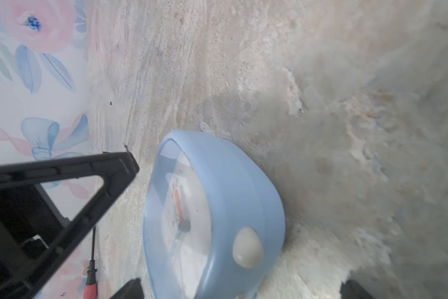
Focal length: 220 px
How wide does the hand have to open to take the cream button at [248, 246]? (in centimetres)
1.2 cm.
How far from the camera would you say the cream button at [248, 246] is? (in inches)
3.4 in.
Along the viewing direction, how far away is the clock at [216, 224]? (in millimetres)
87 mm.
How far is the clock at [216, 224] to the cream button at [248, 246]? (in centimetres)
1.5 cm.
